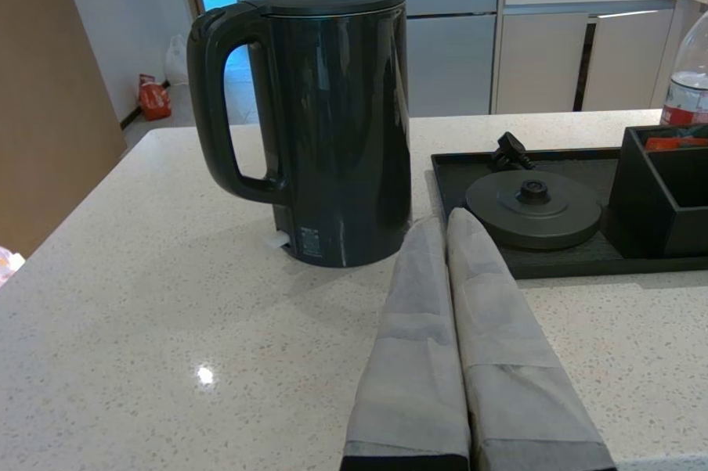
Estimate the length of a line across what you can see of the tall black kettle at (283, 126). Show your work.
True span ≈ 17.3 cm
Opposite edges: (197, 129), (408, 123)
Span in the image = √((408 - 197)² + (129 - 123)²) = 211 px
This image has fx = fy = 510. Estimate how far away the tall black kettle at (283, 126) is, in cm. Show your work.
Distance = focal length · true span / span in the image = 510 · 17.3 / 211 = 41.8 cm
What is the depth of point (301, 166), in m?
0.427
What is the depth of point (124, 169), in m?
0.670
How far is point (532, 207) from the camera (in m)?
0.525
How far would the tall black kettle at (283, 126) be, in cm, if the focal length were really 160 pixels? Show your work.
Distance = focal length · true span / span in the image = 160 · 17.3 / 211 = 13.1 cm
